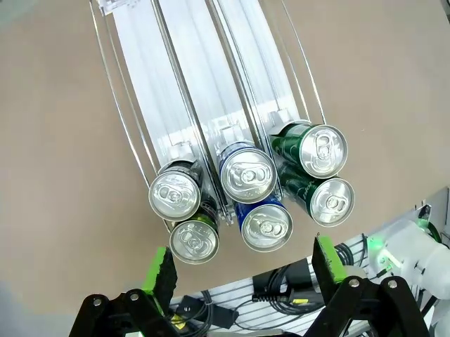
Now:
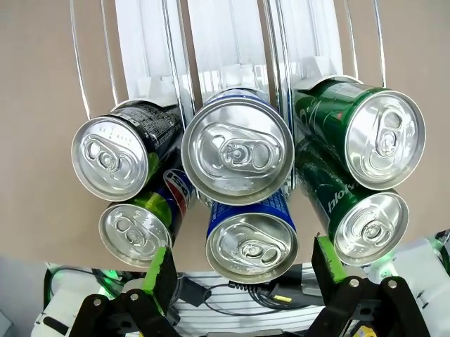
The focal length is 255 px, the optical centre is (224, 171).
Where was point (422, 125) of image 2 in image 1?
[343, 138]
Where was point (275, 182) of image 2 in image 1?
[270, 186]
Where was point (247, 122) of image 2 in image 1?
[249, 159]
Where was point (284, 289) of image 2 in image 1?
[299, 292]
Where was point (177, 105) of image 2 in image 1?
[194, 160]
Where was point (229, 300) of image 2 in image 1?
[255, 316]
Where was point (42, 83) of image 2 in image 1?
[82, 158]
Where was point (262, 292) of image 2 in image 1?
[282, 299]
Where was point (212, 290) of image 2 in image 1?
[239, 310]
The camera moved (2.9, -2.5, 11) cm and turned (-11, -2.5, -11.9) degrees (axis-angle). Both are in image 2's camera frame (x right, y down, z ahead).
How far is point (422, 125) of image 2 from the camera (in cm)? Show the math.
Same point in image 1: (343, 138)
Lens distortion: too large to triangulate
Depth by eye ≈ 10.2 cm
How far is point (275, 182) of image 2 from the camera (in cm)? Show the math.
Same point in image 1: (270, 186)
Lens distortion: small
Corrected for the turn = (270, 186) rotated by (11, 2.5, 11.9) degrees = (283, 148)
Parallax in y = 148 - 182 = -34 px
Pixels from centre = 148 - 171 = -23 px
Depth = (focal length * move down - pixels from centre * move ahead) / parallax = (255 * (-2.5) - (-23) * 11) / (-34) = (-637.5 - (-253)) / (-34) = -384.5 / (-34) = 11.3 cm
